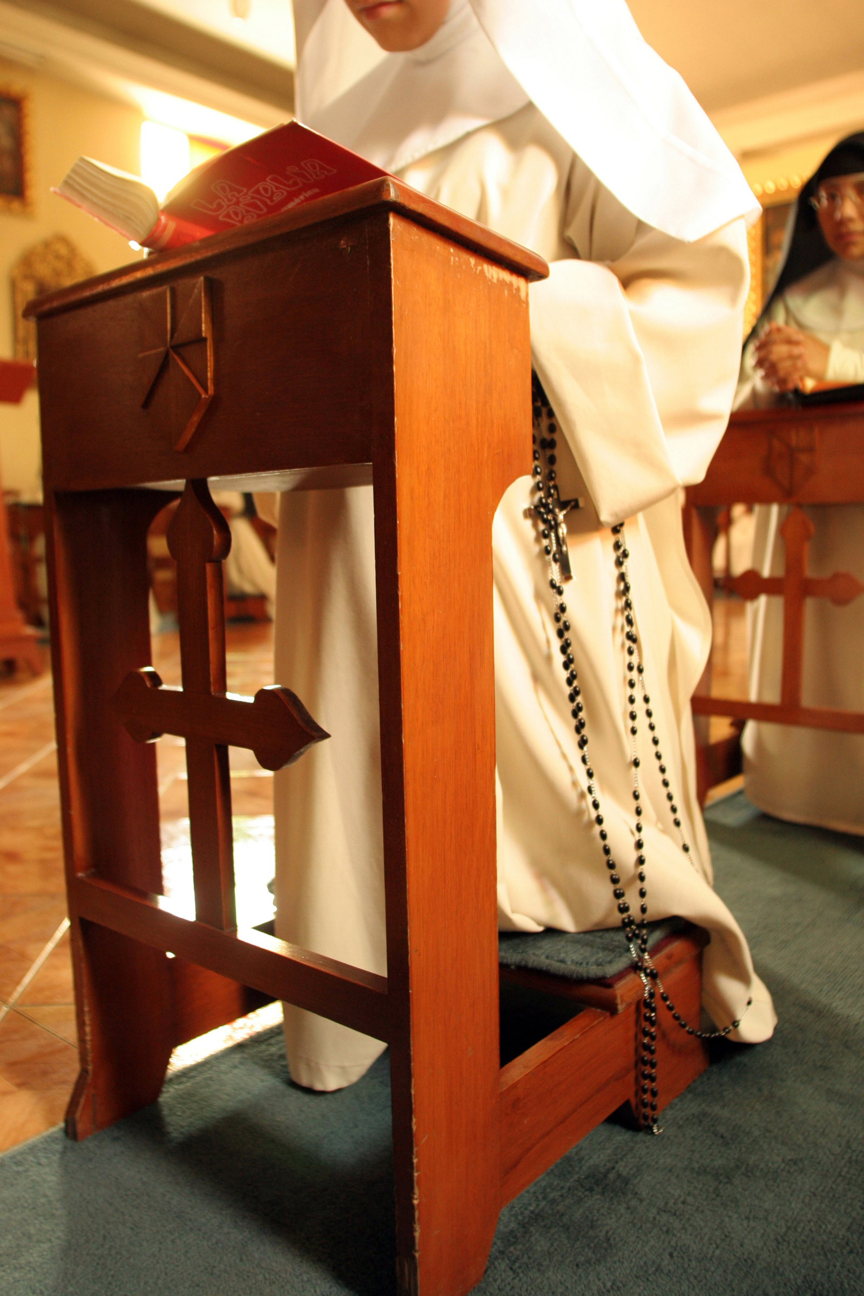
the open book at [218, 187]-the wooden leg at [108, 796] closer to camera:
open book
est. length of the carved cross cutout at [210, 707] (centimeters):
38.5
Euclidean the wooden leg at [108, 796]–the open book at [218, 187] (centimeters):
59.2
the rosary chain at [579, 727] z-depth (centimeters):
133.4
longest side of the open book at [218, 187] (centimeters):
26.3
